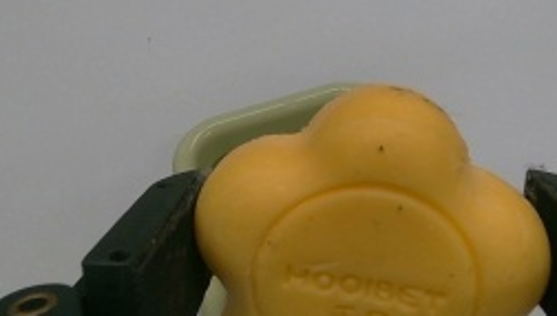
Input: Which is farther away in this picture, the surface at (142, 303) or the surface at (113, 71)? Answer in a sentence.
Output: The surface at (113, 71), it's more distant.
Input: Let me know the depth of the surface at (67, 173). Tell me briefly.
Output: About 217 millimetres from the camera.
Input: Which is farther away in this picture, the surface at (182, 246) or the surface at (474, 140)? Answer in a sentence.
Output: The surface at (474, 140), it's more distant.
Input: Calculate the distance from the surface at (474, 140) to the surface at (49, 248). Tell me briefly.
Output: Straight line: 181 millimetres.
